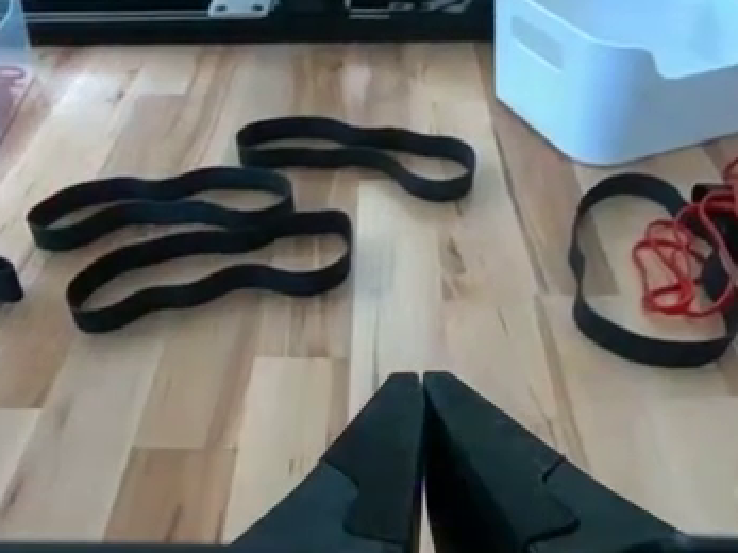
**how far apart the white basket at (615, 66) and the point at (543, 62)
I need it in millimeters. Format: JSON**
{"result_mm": 57}

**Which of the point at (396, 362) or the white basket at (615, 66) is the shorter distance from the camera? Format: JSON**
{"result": "point at (396, 362)"}

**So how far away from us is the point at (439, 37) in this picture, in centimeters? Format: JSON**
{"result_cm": 56.7}

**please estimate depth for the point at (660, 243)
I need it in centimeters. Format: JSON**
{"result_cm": 36.8}

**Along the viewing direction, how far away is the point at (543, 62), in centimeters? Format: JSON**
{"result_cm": 42.4}

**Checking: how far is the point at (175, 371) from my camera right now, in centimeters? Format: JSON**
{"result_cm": 30.8}

